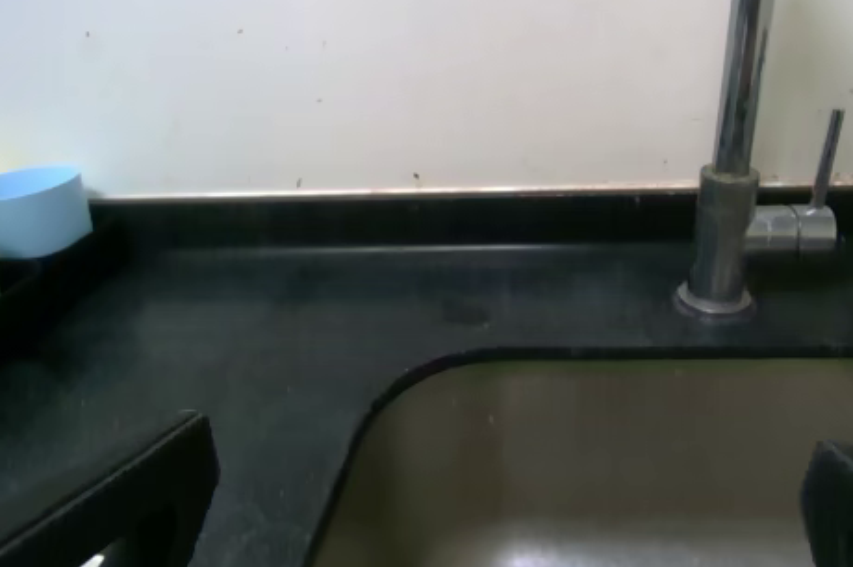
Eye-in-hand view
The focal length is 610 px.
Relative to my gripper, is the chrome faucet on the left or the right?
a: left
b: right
b: right
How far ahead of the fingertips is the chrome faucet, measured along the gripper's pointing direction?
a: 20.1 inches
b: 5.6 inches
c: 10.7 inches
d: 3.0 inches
c: 10.7 inches
